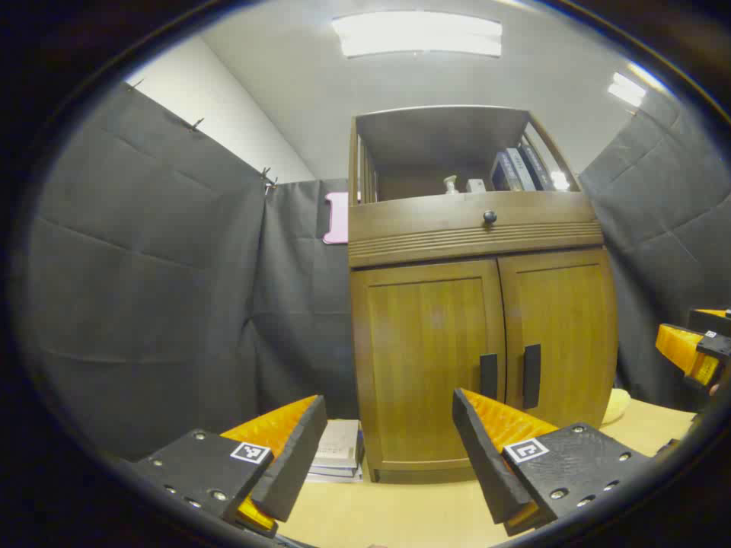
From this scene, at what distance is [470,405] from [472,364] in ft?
0.584

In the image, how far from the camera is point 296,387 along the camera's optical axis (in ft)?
2.386

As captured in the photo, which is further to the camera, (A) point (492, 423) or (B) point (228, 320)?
(B) point (228, 320)

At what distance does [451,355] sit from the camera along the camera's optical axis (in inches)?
10.41

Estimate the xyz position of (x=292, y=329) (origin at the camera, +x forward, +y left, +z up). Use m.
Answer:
(0.768, 0.247, -0.209)

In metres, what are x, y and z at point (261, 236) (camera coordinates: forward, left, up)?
(0.864, 0.399, 0.163)

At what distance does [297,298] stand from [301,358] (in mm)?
229

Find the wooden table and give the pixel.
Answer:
[396,511]

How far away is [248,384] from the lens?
688mm

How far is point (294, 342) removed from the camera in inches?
29.87

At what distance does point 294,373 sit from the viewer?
0.739m

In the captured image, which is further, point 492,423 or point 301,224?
point 301,224

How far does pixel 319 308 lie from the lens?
0.781 m

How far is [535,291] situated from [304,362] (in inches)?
28.16

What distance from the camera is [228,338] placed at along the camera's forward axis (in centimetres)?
70.7

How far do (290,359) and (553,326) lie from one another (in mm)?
756

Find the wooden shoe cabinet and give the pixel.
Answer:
(479, 229)

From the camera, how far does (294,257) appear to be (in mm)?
829
